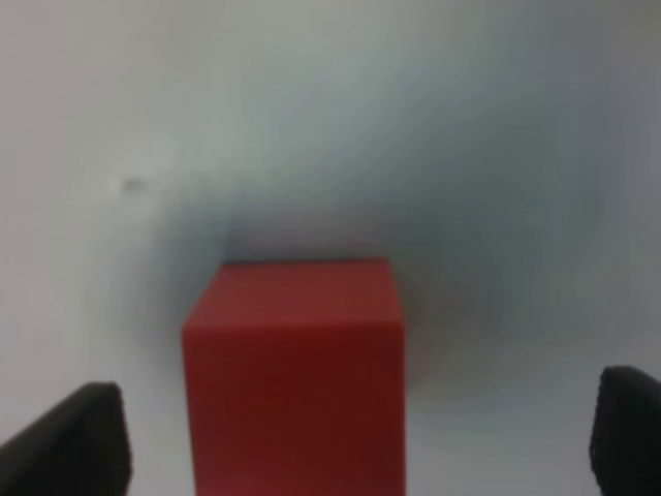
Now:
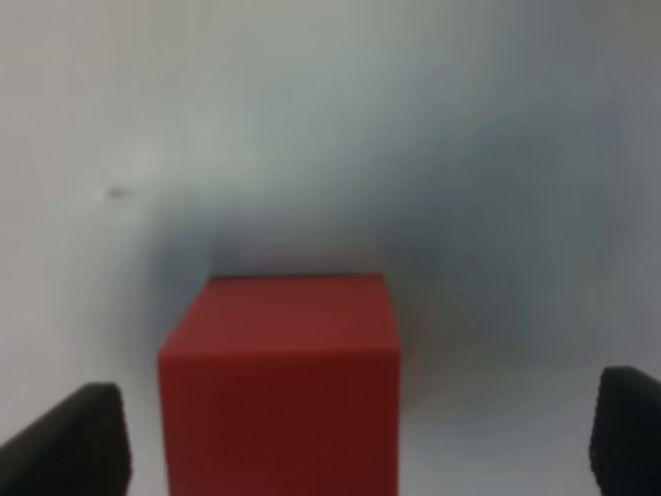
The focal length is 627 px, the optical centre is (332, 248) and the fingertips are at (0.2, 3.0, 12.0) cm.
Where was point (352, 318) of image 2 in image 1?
[358, 296]
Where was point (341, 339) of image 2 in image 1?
[349, 313]
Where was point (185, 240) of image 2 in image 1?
[198, 228]
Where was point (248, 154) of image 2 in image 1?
[256, 147]
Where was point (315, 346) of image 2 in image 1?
[325, 319]
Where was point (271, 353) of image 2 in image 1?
[285, 326]
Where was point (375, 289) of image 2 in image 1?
[379, 271]
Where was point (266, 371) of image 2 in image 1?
[281, 342]
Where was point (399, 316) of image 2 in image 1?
[401, 300]
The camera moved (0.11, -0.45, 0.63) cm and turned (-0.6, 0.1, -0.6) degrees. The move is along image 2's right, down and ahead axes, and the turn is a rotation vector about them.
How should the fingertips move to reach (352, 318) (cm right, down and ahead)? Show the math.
Match in image 1: (358, 296)
Lens distortion: small
Corrected for the turn = (358, 296) rotated by (0.6, -0.1, 0.6) degrees = (356, 290)
Disparity in y = 290 - 318 = -28 px
Pixels from centre = 290 - 248 = 42 px
Depth = (focal length * move down - pixels from centre * move ahead) / disparity = (627 * (-0.45) - 42 * 0.63) / (-28) = (-282.15 - 26.46) / (-28) = -308.61 / (-28) = 11.0 cm
Right of the camera = (x - centre x) * depth / focal length = (352 - 332) * 11.0 / 627 = 0.4 cm
Down from the camera = (y - centre y) * depth / focal length = (318 - 248) * 11.0 / 627 = 1.2 cm
Offset = (right, down, depth) - fingertips = (0.4, 1.2, 11.0) - (0.2, 3.0, 12.0) = (0.2, -1.8, -1.0) cm
Between the fingers? no
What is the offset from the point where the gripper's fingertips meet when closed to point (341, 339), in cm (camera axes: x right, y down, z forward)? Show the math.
Match in image 1: (349, 313)
Lens distortion: small
Corrected for the turn = (349, 313) rotated by (0.6, -0.1, 0.6) degrees = (347, 307)
Disparity in y = 307 - 339 = -32 px
Pixels from centre = 307 - 248 = 59 px
Depth = (focal length * move down - pixels from centre * move ahead) / disparity = (627 * (-0.45) - 59 * 0.63) / (-32) = (-282.15 - 37.17) / (-32) = -319.32 / (-32) = 10.0 cm
Right of the camera = (x - centre x) * depth / focal length = (341 - 332) * 10.0 / 627 = 0.1 cm
Down from the camera = (y - centre y) * depth / focal length = (339 - 248) * 10.0 / 627 = 1.5 cm
Offset = (right, down, depth) - fingertips = (0.1, 1.5, 10.0) - (0.2, 3.0, 12.0) = (-0.1, -1.5, -2.0) cm
Between the fingers? no
